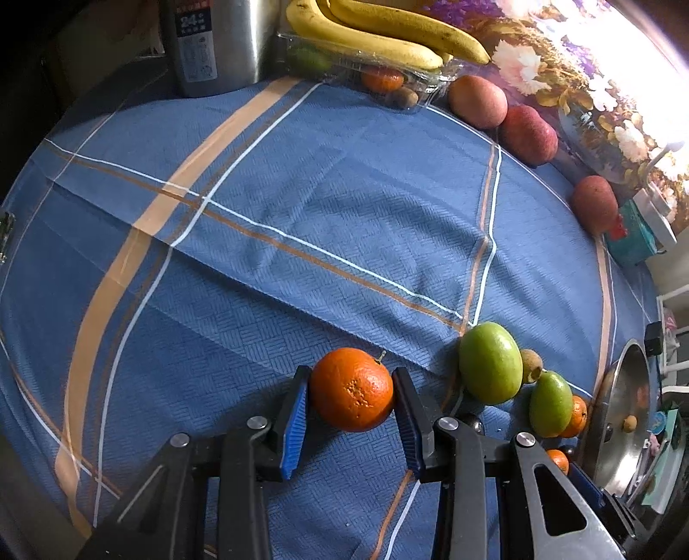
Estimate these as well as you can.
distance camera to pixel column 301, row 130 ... 17.6 cm.
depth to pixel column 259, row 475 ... 5.9 cm.
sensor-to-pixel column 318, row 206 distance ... 15.9 cm.
